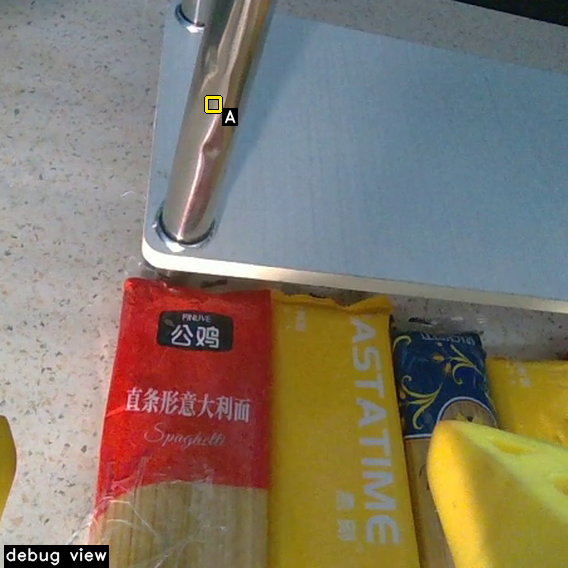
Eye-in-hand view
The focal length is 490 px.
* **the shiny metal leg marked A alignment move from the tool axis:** 0 centimeters left; 5 centimeters up.
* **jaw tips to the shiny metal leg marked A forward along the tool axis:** 11 centimeters.
